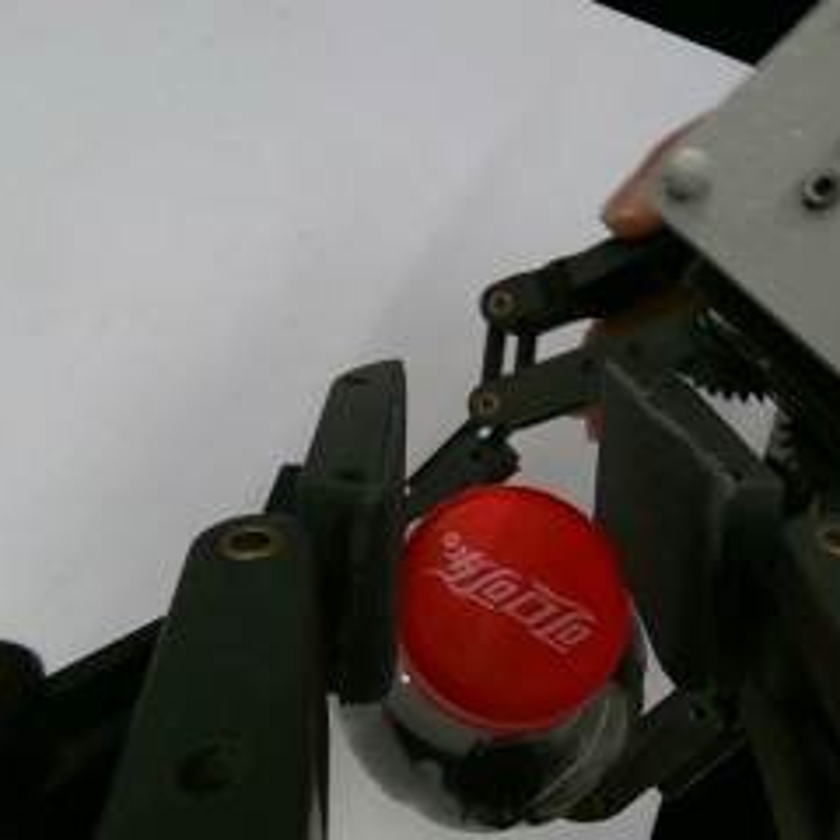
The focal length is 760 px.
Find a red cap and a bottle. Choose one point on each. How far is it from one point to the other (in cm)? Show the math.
Red cap: pixel (516, 610), depth ≈ 9.1 cm
Bottle: pixel (491, 743), depth ≈ 9.3 cm
Offset across the image ≈ 1.7 cm
Depth offset = 9.3 − 9.1 = 0.2 cm
Total distance = √(offset across the image² + depth offset²) = √(1.7² + 0.2²) = 1.7 cm
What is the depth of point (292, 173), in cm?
35.6
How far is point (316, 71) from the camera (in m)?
0.39
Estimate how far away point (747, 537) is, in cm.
8.1
